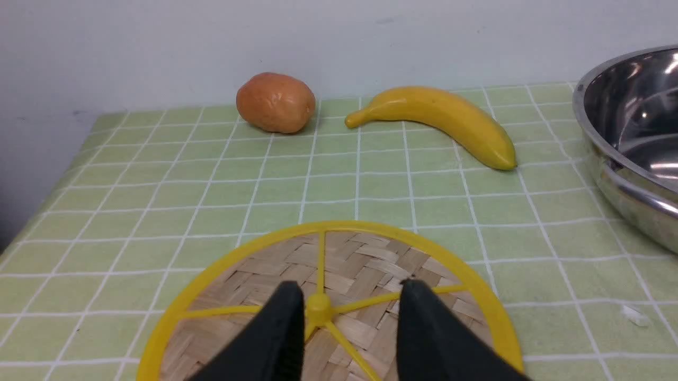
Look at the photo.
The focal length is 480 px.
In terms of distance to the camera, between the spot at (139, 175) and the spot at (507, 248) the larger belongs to the spot at (139, 175).
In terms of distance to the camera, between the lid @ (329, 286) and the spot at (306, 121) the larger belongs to the spot at (306, 121).
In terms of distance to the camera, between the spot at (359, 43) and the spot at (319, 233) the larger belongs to the spot at (359, 43).
